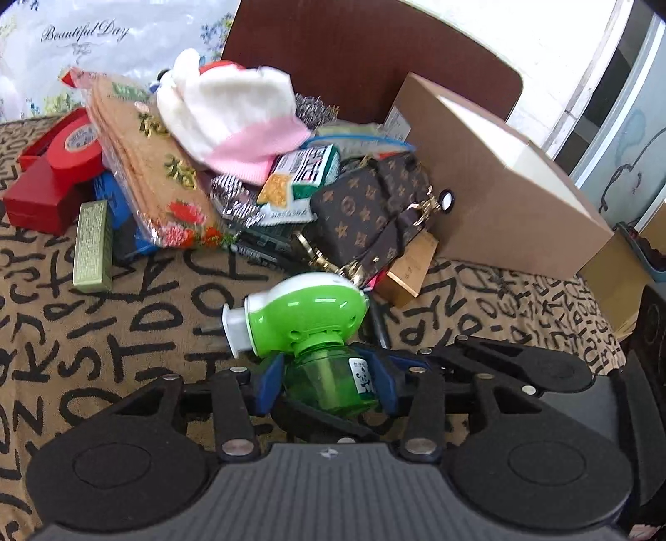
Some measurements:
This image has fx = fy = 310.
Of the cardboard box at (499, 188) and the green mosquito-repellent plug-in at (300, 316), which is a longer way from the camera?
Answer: cardboard box
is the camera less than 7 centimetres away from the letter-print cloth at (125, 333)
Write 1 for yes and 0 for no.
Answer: 0
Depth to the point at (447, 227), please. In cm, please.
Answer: 29.3
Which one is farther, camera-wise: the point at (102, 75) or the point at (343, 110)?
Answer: point at (343, 110)
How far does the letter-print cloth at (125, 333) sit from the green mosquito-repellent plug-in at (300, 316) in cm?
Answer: 11.5
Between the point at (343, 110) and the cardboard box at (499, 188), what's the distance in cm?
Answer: 30.8
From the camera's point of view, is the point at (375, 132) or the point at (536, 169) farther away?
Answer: point at (536, 169)
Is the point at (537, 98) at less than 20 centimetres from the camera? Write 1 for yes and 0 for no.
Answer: 0
